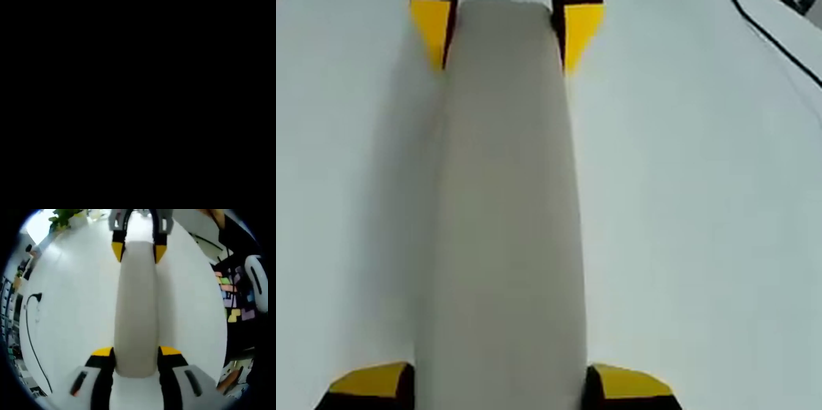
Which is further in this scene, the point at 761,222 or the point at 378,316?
the point at 761,222

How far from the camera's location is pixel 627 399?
0.080m

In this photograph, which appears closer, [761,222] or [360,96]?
[360,96]

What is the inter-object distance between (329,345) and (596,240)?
0.434ft

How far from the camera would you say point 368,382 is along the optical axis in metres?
0.076

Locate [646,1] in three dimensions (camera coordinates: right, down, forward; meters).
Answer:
(0.105, -0.205, 0.282)

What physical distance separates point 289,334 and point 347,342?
31 millimetres

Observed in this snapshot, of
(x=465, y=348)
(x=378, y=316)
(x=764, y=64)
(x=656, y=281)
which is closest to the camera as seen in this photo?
(x=465, y=348)

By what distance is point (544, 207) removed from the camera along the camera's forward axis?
11.1 cm

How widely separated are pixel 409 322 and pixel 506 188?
2.81 inches

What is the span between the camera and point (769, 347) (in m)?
0.158

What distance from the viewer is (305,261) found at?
4.80 inches

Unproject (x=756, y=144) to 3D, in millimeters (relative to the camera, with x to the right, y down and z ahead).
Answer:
(167, -49, 225)

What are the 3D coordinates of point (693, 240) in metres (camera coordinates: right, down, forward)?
(0.081, 0.019, 0.173)

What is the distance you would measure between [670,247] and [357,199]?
16.0 cm

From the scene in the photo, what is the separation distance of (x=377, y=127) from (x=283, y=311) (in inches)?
4.23

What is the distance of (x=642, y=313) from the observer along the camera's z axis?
149 mm

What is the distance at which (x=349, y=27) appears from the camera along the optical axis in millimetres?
188

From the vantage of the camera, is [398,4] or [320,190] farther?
[398,4]

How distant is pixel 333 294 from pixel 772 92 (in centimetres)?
39.4

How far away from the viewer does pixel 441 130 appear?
11.7 centimetres

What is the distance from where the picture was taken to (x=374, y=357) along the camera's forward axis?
0.114m

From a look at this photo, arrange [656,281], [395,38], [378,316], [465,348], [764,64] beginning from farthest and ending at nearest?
[764,64]
[395,38]
[656,281]
[378,316]
[465,348]
